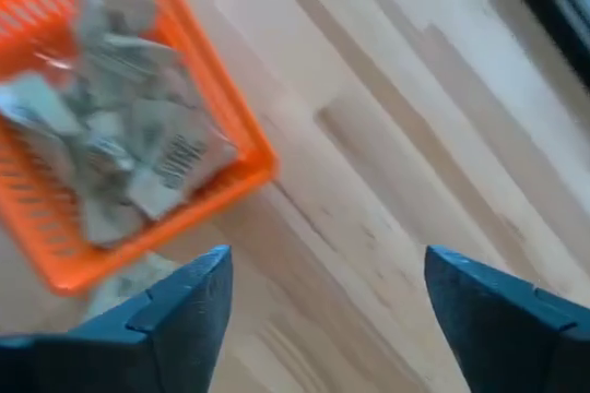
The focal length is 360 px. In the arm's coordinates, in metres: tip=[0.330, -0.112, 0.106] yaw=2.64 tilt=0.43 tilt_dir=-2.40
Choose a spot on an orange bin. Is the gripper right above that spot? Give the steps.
Orange bin: at (2, 31)
Going straight down, the gripper lands at: (290, 235)
Offset right in the image: about -0.156 m
Offset up in the image: about 0.110 m
Image right, in the arm's axes = (cos(yaw), sin(yaw)) = (cos(2.64), sin(2.64)) = (-0.877, 0.481)
Image up, in the arm's axes = (-sin(yaw), cos(yaw)) = (-0.481, -0.877)
Move = offset right * image right + offset up * image up = -0.156 * (-0.877, 0.481) + 0.110 * (-0.481, -0.877) = (0.084, -0.172) m
Target = tip + move = (0.330, -0.112) + (0.084, -0.172) = (0.414, -0.284) m
Distance to move = sqrt(0.084^2 + (-0.172)^2) = 0.191 m
Lined up (within 0.02 m)? 0.191 >= 0.02, so no
